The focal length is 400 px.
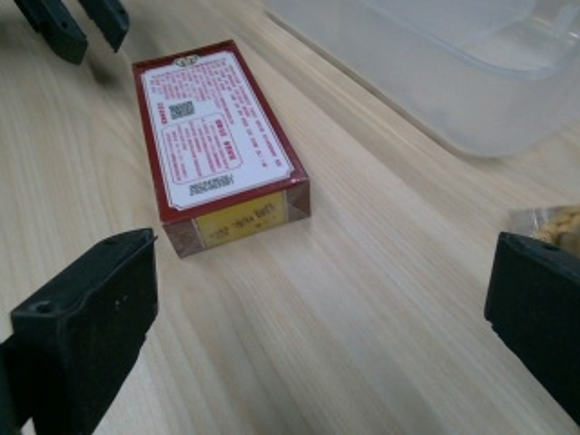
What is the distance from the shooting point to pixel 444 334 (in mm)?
137

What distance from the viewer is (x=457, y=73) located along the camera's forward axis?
15.4cm

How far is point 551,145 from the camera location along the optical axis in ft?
0.62

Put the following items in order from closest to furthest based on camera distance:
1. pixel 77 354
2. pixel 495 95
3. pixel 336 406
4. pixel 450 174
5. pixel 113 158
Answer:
pixel 77 354 < pixel 336 406 < pixel 495 95 < pixel 450 174 < pixel 113 158

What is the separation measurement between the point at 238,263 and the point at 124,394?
6.1 cm

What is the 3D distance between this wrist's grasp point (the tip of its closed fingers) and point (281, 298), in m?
0.04

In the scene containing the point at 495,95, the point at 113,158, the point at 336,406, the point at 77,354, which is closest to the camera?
the point at 77,354

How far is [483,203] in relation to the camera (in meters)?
0.17

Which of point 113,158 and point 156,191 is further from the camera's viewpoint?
point 113,158

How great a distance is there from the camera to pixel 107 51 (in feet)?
0.89

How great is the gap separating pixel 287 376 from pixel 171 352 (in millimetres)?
42

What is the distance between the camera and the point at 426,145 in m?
0.19

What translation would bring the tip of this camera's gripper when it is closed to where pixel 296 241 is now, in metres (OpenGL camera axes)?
(-0.004, -0.004, -0.052)

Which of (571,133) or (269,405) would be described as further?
(571,133)

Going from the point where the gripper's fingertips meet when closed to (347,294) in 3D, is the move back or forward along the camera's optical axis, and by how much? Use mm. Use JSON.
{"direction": "forward", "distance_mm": 36}

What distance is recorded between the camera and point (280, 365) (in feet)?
0.44

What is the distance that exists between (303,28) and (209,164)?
0.446 feet

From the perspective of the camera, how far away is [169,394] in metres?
0.13

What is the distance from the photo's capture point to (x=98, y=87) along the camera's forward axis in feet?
0.81

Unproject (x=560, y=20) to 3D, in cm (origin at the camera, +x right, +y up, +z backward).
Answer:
(16.7, 12.1, -24.4)

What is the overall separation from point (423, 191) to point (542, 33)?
0.510ft

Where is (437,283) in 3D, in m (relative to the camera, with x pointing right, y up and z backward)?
(0.056, -0.025, -0.149)

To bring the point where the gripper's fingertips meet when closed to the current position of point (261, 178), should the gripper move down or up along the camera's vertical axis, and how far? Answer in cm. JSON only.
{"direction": "up", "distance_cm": 2.2}

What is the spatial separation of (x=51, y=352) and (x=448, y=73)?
16.1cm

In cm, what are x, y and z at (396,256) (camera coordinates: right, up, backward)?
(4.2, -1.6, -15.7)

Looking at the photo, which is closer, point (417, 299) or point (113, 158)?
point (417, 299)

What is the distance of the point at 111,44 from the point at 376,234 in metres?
0.18
